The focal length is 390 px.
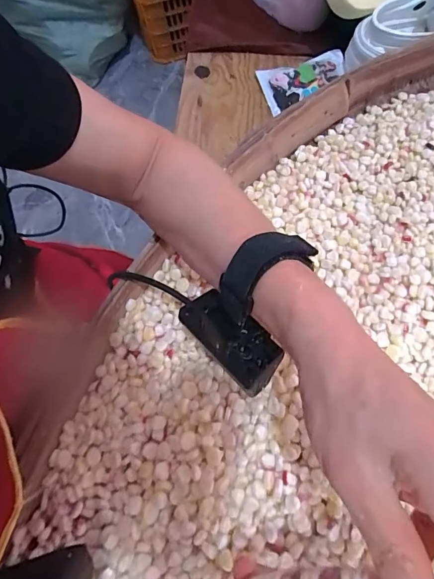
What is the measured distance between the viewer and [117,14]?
1.051 meters

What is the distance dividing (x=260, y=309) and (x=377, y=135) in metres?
0.259

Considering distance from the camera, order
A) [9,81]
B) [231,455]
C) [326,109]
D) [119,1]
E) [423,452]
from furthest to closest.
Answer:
[119,1], [326,109], [231,455], [9,81], [423,452]

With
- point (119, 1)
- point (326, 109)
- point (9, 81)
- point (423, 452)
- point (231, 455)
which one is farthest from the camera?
point (119, 1)

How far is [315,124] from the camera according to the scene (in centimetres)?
35.5

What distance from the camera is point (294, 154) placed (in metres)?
0.367

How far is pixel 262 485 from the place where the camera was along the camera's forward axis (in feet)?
0.968

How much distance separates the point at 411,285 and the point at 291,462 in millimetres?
161

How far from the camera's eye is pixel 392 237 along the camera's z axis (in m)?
0.340

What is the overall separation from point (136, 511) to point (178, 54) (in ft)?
4.137

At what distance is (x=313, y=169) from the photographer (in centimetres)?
35.9

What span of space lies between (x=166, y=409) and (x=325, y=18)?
1.574 feet

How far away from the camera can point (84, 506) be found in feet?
1.046

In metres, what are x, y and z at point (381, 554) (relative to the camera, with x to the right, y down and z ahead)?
(0.062, 0.090, 0.168)

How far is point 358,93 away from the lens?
13.71 inches

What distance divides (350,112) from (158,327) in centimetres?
29.0

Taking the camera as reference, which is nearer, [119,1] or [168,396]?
[168,396]

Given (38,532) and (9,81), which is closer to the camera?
(9,81)

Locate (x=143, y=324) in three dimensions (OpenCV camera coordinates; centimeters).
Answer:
(-5.5, 1.9, 32.8)

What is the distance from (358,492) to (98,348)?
0.711 feet

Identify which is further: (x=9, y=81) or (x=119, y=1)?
(x=119, y=1)

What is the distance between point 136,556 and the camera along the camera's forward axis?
12.09 inches

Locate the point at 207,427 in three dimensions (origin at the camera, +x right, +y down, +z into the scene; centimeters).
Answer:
(-0.4, 8.6, 30.4)
